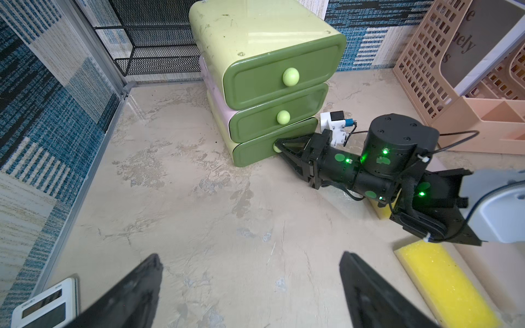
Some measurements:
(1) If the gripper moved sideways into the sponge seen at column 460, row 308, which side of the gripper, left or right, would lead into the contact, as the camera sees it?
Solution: right
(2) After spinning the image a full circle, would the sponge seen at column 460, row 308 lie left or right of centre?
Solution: right
